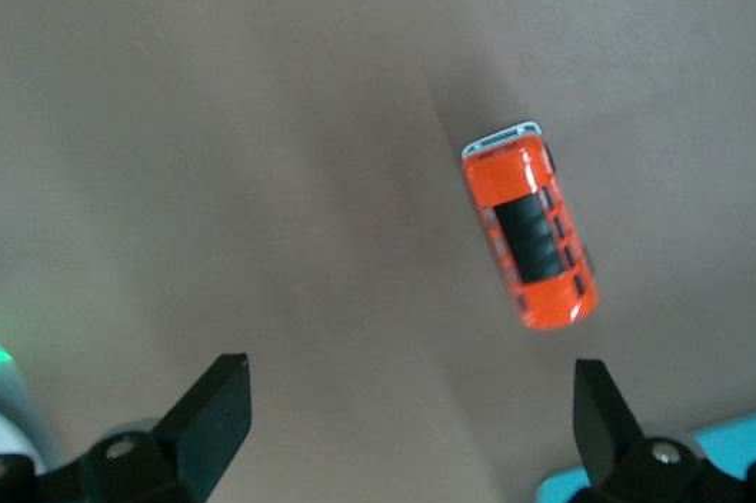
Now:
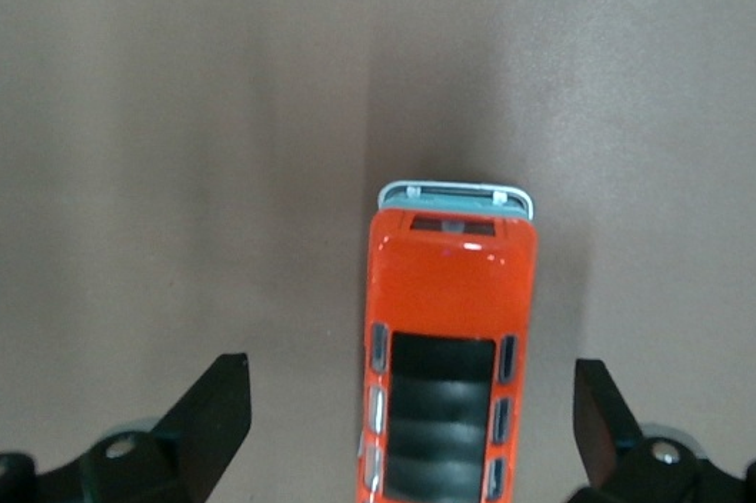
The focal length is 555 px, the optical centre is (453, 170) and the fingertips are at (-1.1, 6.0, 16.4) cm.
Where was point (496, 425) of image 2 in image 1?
[556, 231]
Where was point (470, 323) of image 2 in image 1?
[524, 188]
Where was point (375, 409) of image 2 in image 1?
[500, 247]
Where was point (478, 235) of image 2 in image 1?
[511, 149]
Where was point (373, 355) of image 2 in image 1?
[488, 222]
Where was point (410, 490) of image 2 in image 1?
[533, 278]
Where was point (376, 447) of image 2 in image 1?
[510, 265]
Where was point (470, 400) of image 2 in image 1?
[540, 224]
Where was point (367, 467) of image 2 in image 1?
[509, 276]
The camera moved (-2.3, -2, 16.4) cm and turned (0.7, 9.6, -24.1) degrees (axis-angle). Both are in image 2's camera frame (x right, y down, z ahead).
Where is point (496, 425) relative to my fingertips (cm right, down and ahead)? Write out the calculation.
Same point in image 1: (556, 231)
Lens distortion: small
Without the rotation = (556, 231) rotated by (-0.7, -9.6, 24.1) degrees = (430, 254)
Parallax in y = 254 − 425 = -171 px
Pixels from centre = 254 − 170 = 84 px
Depth = (focal length × move down − pixels from centre × move ahead) ÷ parallax = (555 × (-2) − 84 × 16.4) ÷ (-171) = (-1110 − 1377.6) ÷ (-171) = -2487.6 ÷ (-171) = 14.5 cm
Right of the camera = (x − centre x) × depth ÷ focal length = (496 − 453) × 14.5 ÷ 555 = 1.1 cm
Down from the camera = (y − centre y) × depth ÷ focal length = (425 − 170) × 14.5 ÷ 555 = 6.7 cm
Offset = (right, down, depth) − fingertips = (1.1, 6.7, 14.5) − (-1.1, 6.0, 16.4) = (2.2, 0.7, -1.9) cm
Would closing now pinch that exact spot? maybe
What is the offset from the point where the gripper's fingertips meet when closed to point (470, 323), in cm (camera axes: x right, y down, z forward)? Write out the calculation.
Same point in image 1: (524, 188)
Lens distortion: small
Without the rotation = (524, 188) rotated by (-0.7, -9.6, 24.1) degrees = (418, 203)
Parallax in y = 203 − 323 = -120 px
Pixels from centre = 203 − 170 = 33 px
Depth = (focal length × move down − pixels from centre × move ahead) ÷ parallax = (555 × (-2) − 33 × 16.4) ÷ (-120) = (-1110 − 541.2) ÷ (-120) = -1651.2 ÷ (-120) = 13.8 cm
Right of the camera = (x − centre x) × depth ÷ focal length = (470 − 453) × 13.8 ÷ 555 = 0.4 cm
Down from the camera = (y − centre y) × depth ÷ focal length = (323 − 170) × 13.8 ÷ 555 = 3.8 cm
Offset = (right, down, depth) − fingertips = (0.4, 3.8, 13.8) − (-1.1, 6.0, 16.4) = (1.5, -2.2, -2.6) cm
Would closing now pinch that exact spot? no
